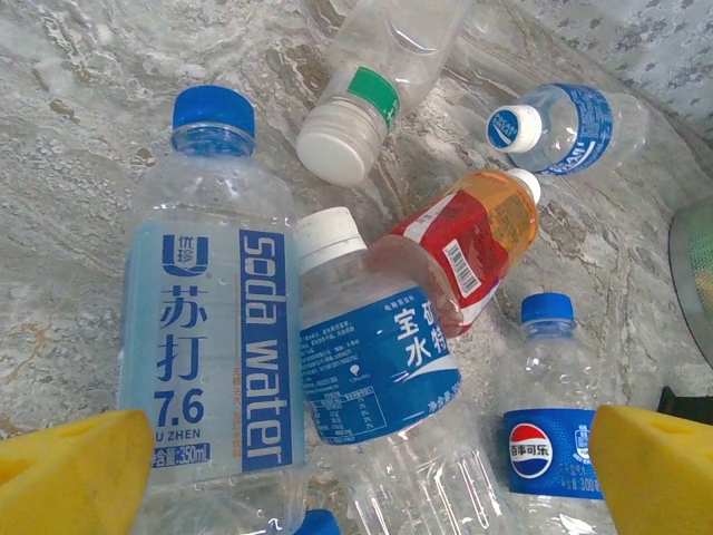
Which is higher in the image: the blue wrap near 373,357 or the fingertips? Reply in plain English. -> The blue wrap near 373,357 is higher in the image.
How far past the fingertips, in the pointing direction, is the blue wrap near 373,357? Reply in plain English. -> Along the tool axis, the blue wrap near 373,357 sits beyond the tool tip by 5.8 cm.
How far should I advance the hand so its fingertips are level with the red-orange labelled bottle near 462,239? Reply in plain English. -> Along the tool axis, the red-orange labelled bottle near 462,239 sits beyond the tool tip by 11.7 cm.
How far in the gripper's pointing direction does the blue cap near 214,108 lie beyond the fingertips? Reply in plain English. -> The approach depth from the fingertips to the blue cap near 214,108 is about 10.8 cm.
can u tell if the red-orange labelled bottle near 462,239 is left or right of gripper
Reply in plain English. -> Relative to my fingers, the red-orange labelled bottle near 462,239 is on my right.
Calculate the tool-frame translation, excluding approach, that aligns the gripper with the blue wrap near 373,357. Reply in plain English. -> To line the gripper up with the blue wrap near 373,357 in its own frame, it should move 0.2 cm right and 2.4 cm down.
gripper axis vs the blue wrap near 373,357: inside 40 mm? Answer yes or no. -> yes
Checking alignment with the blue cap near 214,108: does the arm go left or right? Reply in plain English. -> Relative to my fingers, the blue cap near 214,108 is on my left.
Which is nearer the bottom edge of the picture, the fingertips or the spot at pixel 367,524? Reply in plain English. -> The spot at pixel 367,524 is nearer the bottom of the picture than the fingertips.
